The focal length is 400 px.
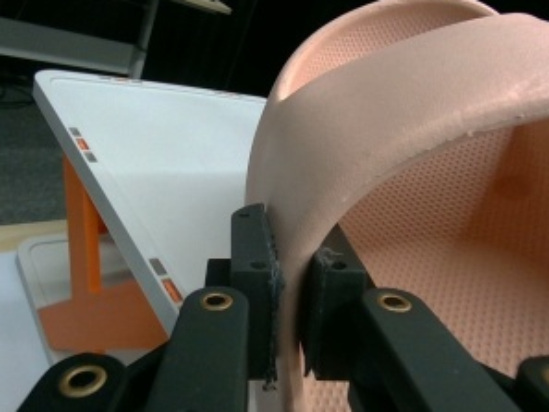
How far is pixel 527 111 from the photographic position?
7.5 cm

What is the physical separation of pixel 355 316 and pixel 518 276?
5.39 inches

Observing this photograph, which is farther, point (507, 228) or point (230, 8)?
point (230, 8)

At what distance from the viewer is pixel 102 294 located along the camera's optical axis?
0.200 m

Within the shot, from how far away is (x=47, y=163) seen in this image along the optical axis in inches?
59.88

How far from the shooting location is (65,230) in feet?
1.320

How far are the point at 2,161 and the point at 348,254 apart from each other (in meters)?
1.700

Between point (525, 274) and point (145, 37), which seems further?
point (145, 37)

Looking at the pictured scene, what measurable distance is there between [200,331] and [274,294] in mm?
20

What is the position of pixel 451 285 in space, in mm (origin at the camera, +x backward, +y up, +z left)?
(-181, -35, -77)

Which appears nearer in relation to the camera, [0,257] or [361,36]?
[361,36]

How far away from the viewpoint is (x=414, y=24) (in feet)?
0.572

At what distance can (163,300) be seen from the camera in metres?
0.155

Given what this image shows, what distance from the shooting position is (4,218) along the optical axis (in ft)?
3.995

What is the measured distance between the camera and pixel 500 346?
0.164m

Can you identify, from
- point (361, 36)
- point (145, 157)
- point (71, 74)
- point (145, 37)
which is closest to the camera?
point (361, 36)

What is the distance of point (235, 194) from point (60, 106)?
12.0 cm

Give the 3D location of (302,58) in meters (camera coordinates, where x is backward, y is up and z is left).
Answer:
(-0.166, 0.061, -0.011)

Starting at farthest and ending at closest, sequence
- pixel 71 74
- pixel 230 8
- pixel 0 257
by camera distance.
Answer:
pixel 230 8, pixel 0 257, pixel 71 74

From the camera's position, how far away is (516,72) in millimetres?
79

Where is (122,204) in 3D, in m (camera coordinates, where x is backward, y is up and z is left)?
(-0.186, 0.001, 0.072)

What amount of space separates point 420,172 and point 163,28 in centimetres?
215.5

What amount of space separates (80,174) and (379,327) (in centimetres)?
18.8
